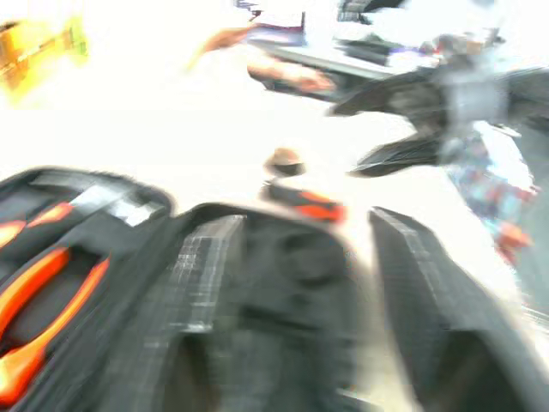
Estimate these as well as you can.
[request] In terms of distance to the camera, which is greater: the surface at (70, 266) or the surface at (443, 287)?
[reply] The surface at (70, 266), by depth.
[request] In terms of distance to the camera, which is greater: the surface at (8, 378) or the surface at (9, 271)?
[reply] The surface at (9, 271), by depth.
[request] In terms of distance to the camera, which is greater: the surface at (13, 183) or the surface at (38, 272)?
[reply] The surface at (13, 183), by depth.
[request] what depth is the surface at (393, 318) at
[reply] Approximately 2.9in.
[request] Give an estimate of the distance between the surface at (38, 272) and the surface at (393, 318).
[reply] Somewhere around 8.4in.
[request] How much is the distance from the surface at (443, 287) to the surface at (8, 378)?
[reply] Around 7.6in, point to point.
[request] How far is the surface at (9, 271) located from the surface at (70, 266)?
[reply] Straight line: 1.3in.
